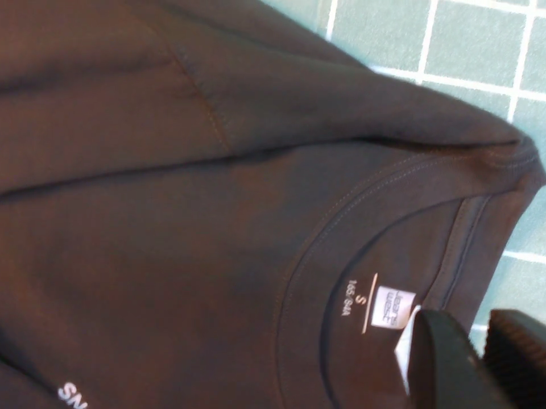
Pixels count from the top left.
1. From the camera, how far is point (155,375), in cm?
~18.2cm
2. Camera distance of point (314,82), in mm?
~173mm
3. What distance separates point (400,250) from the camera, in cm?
~18.2cm
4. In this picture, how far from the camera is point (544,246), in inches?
~10.3in
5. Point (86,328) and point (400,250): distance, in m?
~0.112m
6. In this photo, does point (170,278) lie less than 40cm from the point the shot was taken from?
Yes
